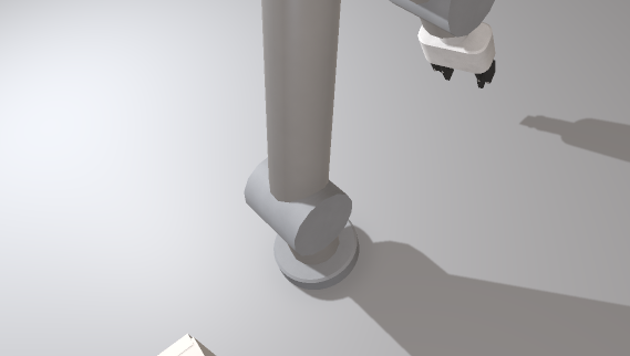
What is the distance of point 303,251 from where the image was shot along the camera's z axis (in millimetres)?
705

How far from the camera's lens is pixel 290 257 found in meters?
0.82

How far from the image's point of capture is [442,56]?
770 mm

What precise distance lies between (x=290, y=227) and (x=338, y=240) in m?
0.16

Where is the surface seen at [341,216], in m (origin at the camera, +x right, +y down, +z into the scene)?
(0.038, 0.054, 0.719)

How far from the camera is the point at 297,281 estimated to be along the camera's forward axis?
2.635 ft

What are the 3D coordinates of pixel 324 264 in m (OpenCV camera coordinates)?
(0.017, 0.137, 0.803)

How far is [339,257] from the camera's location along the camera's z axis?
806 millimetres

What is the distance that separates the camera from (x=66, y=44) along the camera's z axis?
4.369ft

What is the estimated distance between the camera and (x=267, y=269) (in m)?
0.86

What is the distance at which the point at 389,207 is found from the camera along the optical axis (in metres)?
0.88

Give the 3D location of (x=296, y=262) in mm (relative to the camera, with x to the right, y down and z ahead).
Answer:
(-29, 135, 815)

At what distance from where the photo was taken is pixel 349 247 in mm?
812
